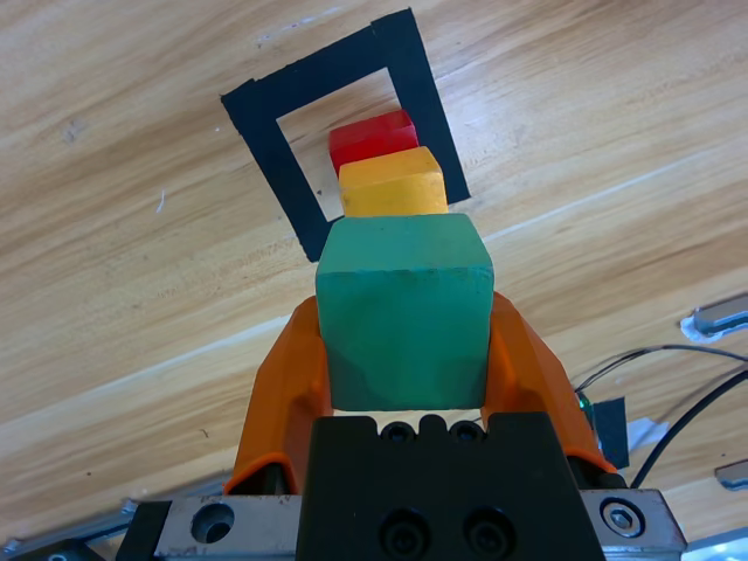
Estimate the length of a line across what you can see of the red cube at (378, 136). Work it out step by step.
Physical size ~ 3.9 cm
Opposite edges: (330, 154), (412, 124)
Apparent size = sqrt((412 - 330)**2 + (154 - 124)**2) = 87 px
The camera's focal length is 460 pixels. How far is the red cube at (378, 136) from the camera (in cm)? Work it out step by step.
Distance = focal length * physical size / apparent size = 460 * 3.9 / 87 = 20.6 cm
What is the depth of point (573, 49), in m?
0.23
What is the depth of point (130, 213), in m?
0.26
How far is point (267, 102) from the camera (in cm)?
23.3
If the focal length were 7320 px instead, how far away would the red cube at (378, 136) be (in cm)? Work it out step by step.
Distance = focal length * physical size / apparent size = 7320 * 3.9 / 87 = 328.1 cm
